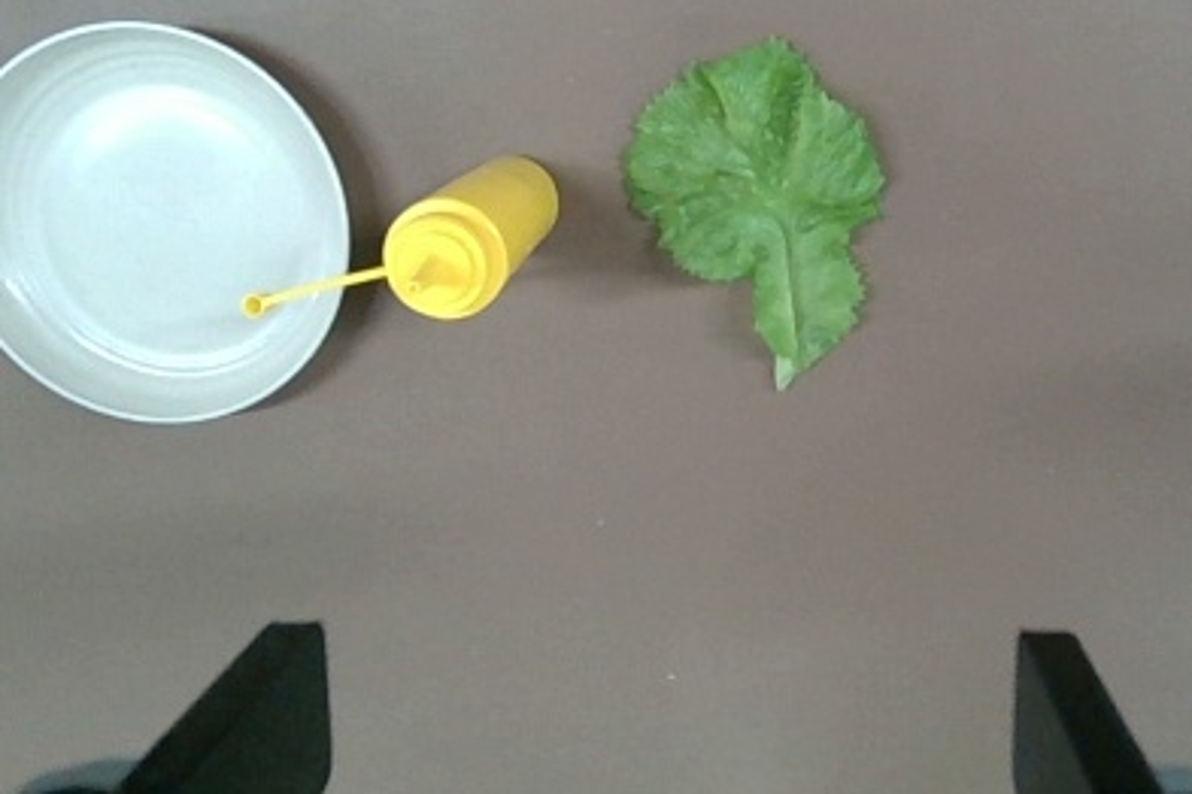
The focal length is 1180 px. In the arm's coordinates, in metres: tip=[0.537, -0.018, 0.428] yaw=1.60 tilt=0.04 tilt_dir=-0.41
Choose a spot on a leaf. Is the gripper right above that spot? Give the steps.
Leaf: pixel (756, 174)
Spot straight below the gripper: (744, 224)
Offset right in the image: about 0.006 m
Offset up in the image: about 0.024 m
Image right, in the arm's axes = (cos(yaw), sin(yaw)) = (cos(1.60), sin(1.60)) = (-0.029, 1.000)
Image up, in the arm's axes = (-sin(yaw), cos(yaw)) = (-1.000, -0.029)
Move = offset right * image right + offset up * image up = 0.006 * (-0.029, 1.000) + 0.024 * (-1.000, -0.029) = (-0.024, 0.005) m
Target = tip + move = (0.537, -0.018) + (-0.024, 0.005) = (0.513, -0.013) m
Distance to move = sqrt((-0.024)^2 + 0.005^2) = 0.025 m
Lined up (within 0.02 m)? 0.025 >= 0.02, so no
